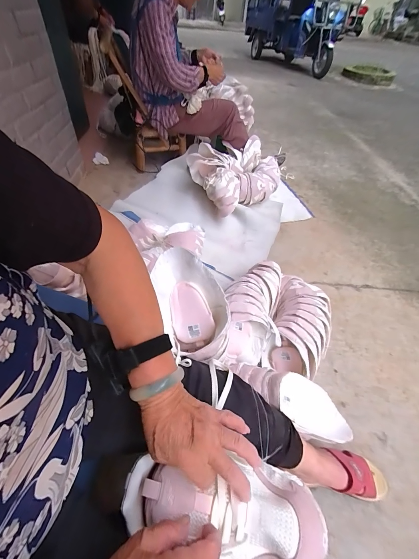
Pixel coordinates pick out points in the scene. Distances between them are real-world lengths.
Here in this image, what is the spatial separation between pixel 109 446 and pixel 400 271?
129.3cm

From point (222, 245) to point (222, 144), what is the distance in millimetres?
655

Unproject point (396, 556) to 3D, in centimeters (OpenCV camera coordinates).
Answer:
(39.2, 58.0, 59.7)

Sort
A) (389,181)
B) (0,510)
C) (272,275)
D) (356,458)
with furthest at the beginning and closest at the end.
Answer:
1. (389,181)
2. (272,275)
3. (356,458)
4. (0,510)

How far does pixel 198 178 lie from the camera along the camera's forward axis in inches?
49.07

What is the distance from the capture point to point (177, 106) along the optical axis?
1175 millimetres

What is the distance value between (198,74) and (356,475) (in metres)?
1.52

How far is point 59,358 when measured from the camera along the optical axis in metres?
0.29

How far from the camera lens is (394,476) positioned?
2.246 feet

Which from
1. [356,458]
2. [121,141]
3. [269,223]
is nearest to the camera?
[356,458]

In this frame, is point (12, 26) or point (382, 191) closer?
point (12, 26)

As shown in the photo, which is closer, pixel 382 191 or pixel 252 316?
pixel 252 316

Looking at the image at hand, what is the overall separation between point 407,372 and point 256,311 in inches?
21.82

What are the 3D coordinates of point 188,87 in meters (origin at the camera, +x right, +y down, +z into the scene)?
(-0.095, -0.853, 1.048)

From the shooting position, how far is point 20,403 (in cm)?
20.4

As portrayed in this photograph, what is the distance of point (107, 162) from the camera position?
4.647 feet

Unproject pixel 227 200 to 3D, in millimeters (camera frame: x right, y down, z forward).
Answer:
(79, -375, 1147)

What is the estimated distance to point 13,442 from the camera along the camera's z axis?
211 mm

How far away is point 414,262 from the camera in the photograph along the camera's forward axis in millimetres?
1205

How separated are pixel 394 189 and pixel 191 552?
1975 millimetres

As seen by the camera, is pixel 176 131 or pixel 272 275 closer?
pixel 272 275

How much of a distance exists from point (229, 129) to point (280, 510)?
4.879 ft

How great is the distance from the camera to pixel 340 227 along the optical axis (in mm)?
1311
